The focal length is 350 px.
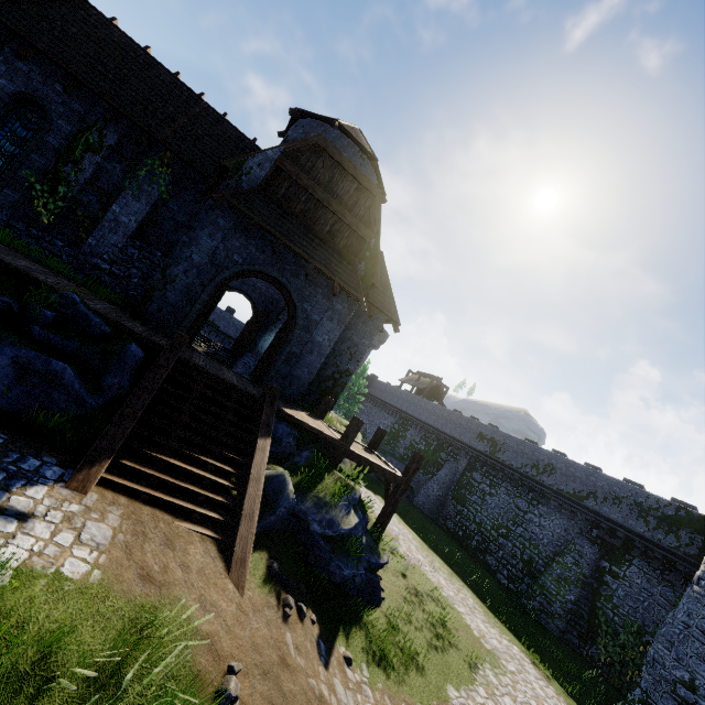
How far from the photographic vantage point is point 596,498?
23656 millimetres

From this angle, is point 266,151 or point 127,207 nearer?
point 266,151

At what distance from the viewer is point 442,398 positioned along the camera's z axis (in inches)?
1849

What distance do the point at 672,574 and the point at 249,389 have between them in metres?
24.9

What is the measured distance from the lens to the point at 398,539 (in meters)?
18.7

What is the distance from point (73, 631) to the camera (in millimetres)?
3633

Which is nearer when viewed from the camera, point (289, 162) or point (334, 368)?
point (289, 162)

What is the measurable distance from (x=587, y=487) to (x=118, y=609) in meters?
28.4

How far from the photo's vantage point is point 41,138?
12.2 metres

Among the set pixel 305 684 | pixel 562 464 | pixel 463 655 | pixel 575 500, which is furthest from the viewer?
pixel 562 464

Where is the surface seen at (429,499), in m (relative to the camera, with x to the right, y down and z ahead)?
(7.31, 14.04, 33.66)

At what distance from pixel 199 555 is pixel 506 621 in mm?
18538

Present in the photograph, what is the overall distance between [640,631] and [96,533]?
26833mm

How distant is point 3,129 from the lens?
12.1 m

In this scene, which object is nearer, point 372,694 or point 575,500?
point 372,694

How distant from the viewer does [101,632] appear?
4039 mm

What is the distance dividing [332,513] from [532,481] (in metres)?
24.5

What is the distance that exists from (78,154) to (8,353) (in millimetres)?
9973

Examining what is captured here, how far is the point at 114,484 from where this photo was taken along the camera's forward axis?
6312 mm

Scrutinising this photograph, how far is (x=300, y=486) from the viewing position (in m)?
9.48

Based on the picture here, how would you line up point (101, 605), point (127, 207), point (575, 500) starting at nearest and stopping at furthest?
point (101, 605), point (127, 207), point (575, 500)

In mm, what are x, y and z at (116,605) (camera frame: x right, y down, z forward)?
(-2951, 3157, 4402)

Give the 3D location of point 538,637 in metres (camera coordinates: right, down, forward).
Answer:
(9.79, 15.02, 18.59)
